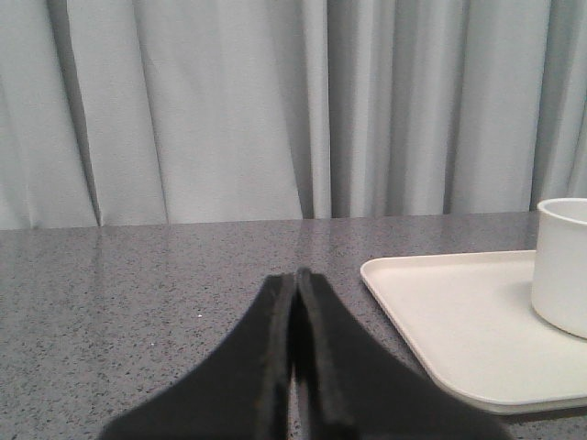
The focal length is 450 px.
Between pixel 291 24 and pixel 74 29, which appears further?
pixel 291 24

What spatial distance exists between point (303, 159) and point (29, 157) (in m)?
0.36

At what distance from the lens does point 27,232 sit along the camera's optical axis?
1.940 ft

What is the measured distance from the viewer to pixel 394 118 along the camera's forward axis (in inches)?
26.57

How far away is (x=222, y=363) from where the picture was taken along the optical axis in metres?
0.07

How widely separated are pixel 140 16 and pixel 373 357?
0.60 meters

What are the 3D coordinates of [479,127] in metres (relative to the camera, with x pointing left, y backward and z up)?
(-0.277, -0.678, 0.108)

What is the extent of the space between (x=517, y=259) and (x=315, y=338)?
17.77 inches

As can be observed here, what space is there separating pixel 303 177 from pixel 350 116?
0.11 metres

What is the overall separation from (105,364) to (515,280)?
0.36 meters

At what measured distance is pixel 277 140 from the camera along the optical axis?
62.2 centimetres

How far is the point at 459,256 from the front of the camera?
18.22 inches

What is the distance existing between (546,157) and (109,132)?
62.9 centimetres

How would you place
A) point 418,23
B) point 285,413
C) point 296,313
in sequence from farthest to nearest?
point 418,23 > point 296,313 > point 285,413

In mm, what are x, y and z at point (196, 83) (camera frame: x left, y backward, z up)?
(130, -603, 155)

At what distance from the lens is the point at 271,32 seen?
1.933 feet

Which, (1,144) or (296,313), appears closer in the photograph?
(296,313)

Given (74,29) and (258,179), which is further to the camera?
(258,179)

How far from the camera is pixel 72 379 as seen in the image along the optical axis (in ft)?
0.95

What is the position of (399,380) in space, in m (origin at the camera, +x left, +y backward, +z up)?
(-0.016, -0.068, -0.027)

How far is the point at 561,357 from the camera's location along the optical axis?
30.5 centimetres

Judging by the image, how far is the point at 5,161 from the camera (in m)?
0.58

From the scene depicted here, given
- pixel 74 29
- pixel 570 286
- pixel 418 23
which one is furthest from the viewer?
pixel 418 23
